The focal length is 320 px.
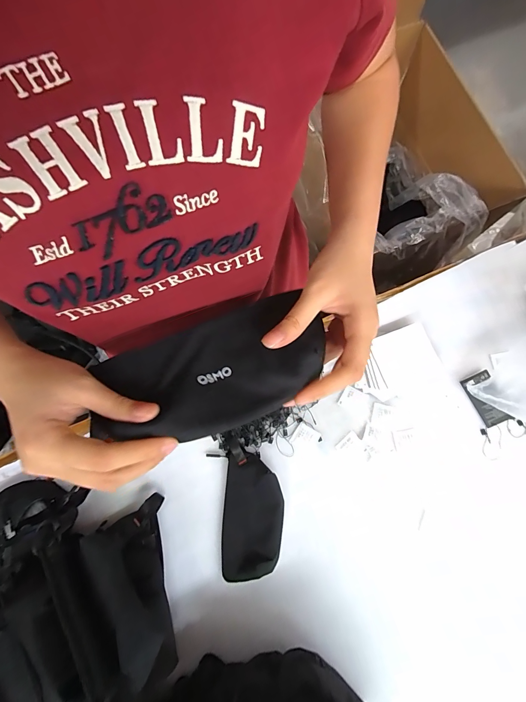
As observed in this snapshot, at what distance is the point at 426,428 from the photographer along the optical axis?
1.803ft

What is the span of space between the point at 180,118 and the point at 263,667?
2.061 ft

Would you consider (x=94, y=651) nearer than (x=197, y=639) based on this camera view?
Yes

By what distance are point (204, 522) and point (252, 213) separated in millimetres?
497

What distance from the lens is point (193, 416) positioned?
224mm

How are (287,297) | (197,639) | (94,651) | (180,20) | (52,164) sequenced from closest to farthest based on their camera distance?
(180,20), (52,164), (287,297), (94,651), (197,639)

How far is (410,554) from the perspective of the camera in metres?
0.550

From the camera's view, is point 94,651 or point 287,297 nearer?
point 287,297

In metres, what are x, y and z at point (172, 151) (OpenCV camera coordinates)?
(-0.047, -0.105, 0.168)

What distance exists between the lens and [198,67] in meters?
0.149

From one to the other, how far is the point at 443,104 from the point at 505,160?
278mm

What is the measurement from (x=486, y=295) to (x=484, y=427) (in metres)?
0.249

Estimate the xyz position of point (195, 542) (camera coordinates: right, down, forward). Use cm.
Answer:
(-10.9, 30.9, 51.7)

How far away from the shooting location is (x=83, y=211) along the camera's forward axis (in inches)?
6.89

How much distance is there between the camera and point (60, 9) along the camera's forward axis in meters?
0.127

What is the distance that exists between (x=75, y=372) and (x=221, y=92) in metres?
0.198

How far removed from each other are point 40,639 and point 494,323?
0.820 metres

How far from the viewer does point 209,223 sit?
199mm

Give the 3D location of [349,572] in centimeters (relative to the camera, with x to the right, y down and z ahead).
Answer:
(15.0, 38.1, 55.3)

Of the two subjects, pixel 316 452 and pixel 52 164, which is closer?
pixel 52 164

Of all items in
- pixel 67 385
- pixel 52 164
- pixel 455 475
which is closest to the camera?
pixel 52 164

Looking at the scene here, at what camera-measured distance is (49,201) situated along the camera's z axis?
168 mm

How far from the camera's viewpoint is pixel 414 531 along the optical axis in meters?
0.537
